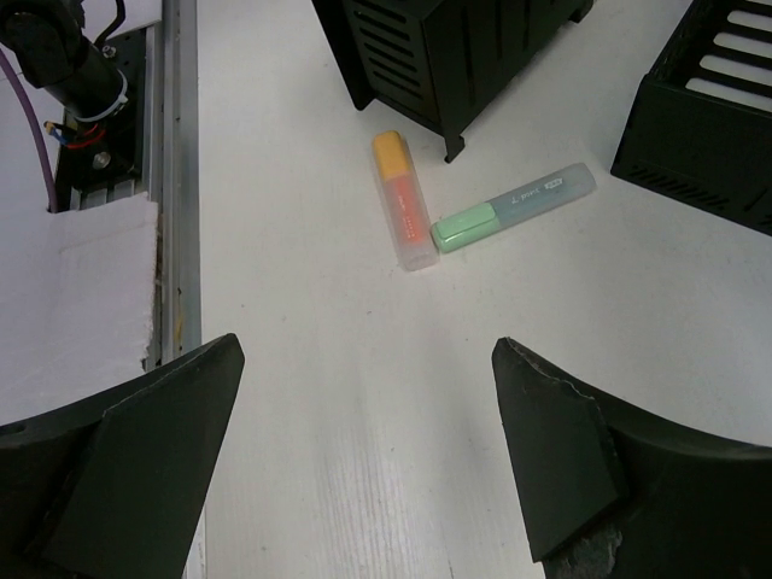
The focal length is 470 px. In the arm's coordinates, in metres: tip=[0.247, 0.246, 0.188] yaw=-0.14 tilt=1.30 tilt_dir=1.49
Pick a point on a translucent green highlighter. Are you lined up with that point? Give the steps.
Translucent green highlighter: pixel (569, 183)
Where the gripper would land if it went straight down: (428, 427)
Gap right in the image ≈ 0.106 m
Gap up in the image ≈ 0.161 m
Image right, in the arm's axes = (cos(yaw), sin(yaw)) = (cos(-0.14), sin(-0.14)) = (0.990, -0.140)
Image up, in the arm's axes = (-sin(yaw), cos(yaw)) = (0.140, 0.990)
Move = gap right × image right + gap up × image up = 0.106 × (0.990, -0.140) + 0.161 × (0.140, 0.990) = (0.127, 0.145) m
Goal = tip + move = (0.247, 0.246) + (0.127, 0.145) = (0.374, 0.391) m
Distance to move = √(0.127² + 0.145²) = 0.193 m
Lined up (within 0.02 m)? 0.193 ≥ 0.02, so no
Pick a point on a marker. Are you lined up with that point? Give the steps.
Marker: pixel (408, 217)
Where the gripper would land if it went straight down: (428, 427)
Gap right in the image ≈ -0.009 m
Gap up in the image ≈ 0.146 m
Image right, in the arm's axes = (cos(yaw), sin(yaw)) = (cos(-0.14), sin(-0.14)) = (0.990, -0.140)
Image up, in the arm's axes = (-sin(yaw), cos(yaw)) = (0.140, 0.990)
Move = gap right × image right + gap up × image up = -0.009 × (0.990, -0.140) + 0.146 × (0.140, 0.990) = (0.012, 0.146) m
Goal = tip + move = (0.247, 0.246) + (0.012, 0.146) = (0.259, 0.392) m
Distance to move = √(0.012² + 0.146²) = 0.146 m
Lined up (within 0.02 m)? 0.146 ≥ 0.02, so no
